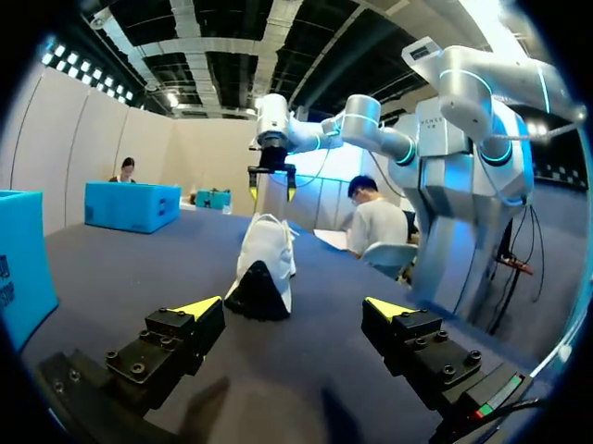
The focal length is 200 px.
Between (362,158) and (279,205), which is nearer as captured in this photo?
(362,158)

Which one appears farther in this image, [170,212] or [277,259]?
[170,212]

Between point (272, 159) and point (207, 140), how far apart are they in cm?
232.0

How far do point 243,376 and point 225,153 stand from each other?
262.9 centimetres

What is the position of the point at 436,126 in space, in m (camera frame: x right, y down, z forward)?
(0.439, -0.311, 0.428)

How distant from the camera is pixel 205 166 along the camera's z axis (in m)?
2.354

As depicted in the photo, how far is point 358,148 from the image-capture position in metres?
1.915

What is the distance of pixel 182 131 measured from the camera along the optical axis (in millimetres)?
2216

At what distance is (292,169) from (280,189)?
188.1 cm

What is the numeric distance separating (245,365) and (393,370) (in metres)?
0.143

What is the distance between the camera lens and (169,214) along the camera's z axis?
0.641m

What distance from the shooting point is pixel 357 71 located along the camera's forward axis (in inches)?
118.86

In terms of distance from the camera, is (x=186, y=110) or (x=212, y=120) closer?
(x=212, y=120)

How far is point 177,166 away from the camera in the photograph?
2.296 metres

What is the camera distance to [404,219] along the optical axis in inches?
45.57

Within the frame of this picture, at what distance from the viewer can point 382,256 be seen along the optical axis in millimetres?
1033

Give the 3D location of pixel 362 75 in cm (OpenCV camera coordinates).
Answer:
(145.2, -324.0, 308.0)
